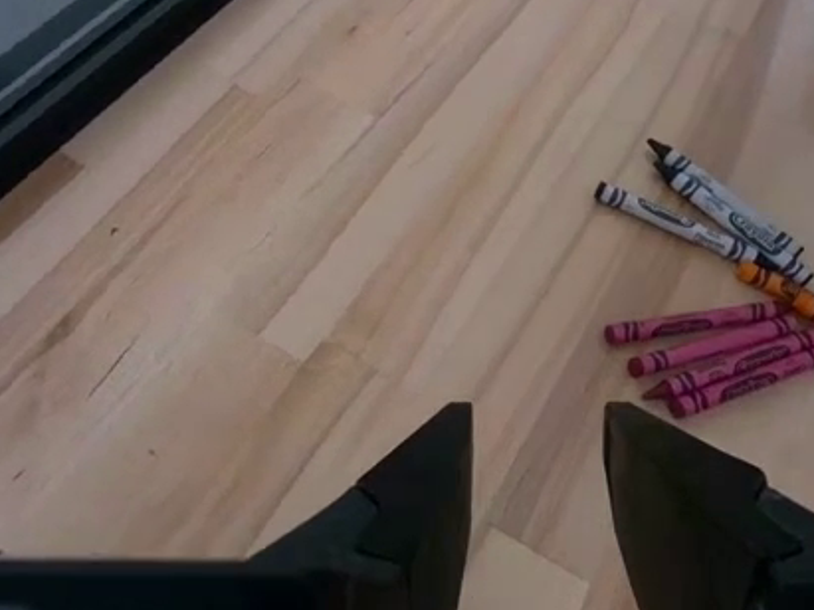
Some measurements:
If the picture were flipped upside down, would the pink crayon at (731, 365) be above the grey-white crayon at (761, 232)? yes
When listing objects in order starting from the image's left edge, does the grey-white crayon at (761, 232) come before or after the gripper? after
